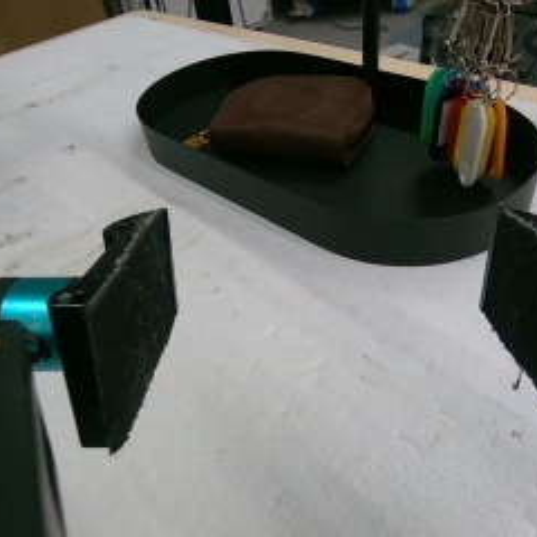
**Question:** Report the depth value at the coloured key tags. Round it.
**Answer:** Approximately 0.26m

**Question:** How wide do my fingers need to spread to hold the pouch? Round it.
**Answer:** Approximately 0.11m

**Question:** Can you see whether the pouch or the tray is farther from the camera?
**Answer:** The pouch

